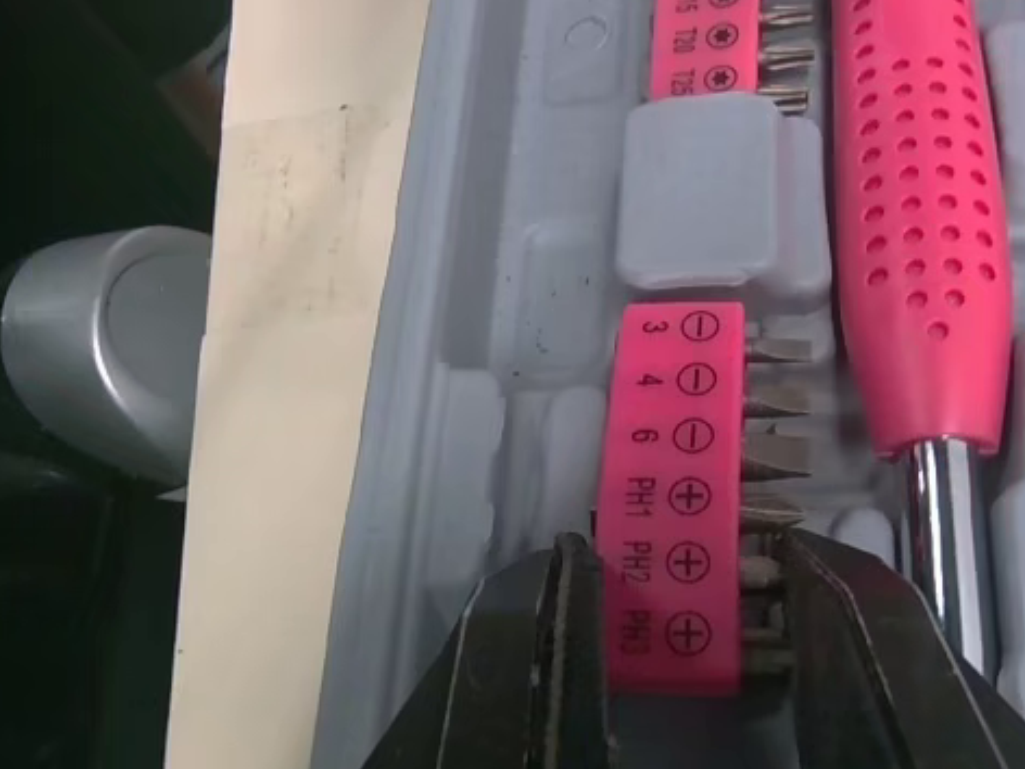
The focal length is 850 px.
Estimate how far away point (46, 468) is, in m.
0.27
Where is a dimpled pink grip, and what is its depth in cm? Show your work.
Position in the image: (919, 200)
Endpoints: (836, 201), (1001, 194)
Span in pixels = √((1001 − 836)² + (201 − 194)²) = 165 px
Actual span ≈ 2.1 cm
Distance from the camera = focal length × actual span / span in pixels = 850 × 2.1 / 165 = 10.8 cm
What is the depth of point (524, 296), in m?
0.13
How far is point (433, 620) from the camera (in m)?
0.10
